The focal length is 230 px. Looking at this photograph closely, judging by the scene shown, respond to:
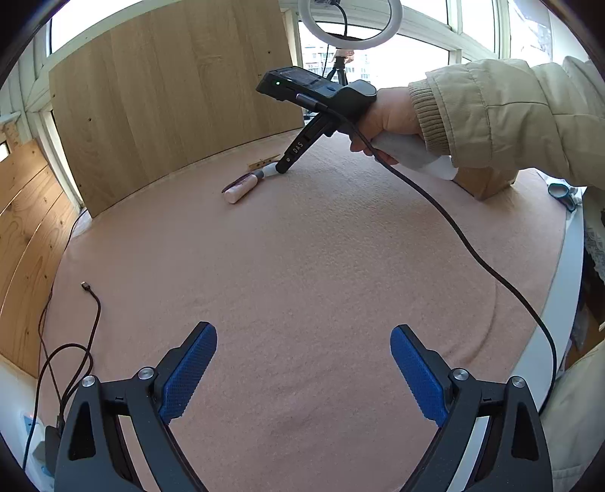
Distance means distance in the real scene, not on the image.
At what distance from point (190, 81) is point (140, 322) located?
0.45 meters

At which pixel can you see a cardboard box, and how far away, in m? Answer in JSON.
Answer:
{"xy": [485, 184], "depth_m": 0.246}

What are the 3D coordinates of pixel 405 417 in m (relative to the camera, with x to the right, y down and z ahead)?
(0.071, 0.110, 0.123)

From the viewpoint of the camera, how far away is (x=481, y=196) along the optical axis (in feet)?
0.86

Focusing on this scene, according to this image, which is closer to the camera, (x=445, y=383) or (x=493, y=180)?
(x=445, y=383)

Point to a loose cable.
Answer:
(88, 287)

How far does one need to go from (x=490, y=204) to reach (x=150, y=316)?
46.5 centimetres

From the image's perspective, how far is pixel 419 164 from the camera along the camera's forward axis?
0.22 m

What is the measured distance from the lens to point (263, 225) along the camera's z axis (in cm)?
26.4

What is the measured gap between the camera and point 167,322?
0.19 metres

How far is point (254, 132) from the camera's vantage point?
0.46m

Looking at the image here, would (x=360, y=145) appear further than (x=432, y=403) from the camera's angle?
Yes

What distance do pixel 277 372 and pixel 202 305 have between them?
0.10 metres

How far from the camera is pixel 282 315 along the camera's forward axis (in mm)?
188

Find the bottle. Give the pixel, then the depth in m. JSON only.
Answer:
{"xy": [242, 189], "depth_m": 0.298}

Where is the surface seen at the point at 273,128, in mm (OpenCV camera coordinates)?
(-70, -297, 470)

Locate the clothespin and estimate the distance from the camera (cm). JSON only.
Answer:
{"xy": [261, 163], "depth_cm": 35.7}

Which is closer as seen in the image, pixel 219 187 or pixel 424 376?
pixel 424 376

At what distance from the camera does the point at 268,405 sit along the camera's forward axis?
0.458ft

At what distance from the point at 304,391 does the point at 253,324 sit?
0.07 meters

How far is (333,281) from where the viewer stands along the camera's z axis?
0.20 meters

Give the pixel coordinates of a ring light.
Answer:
(349, 19)
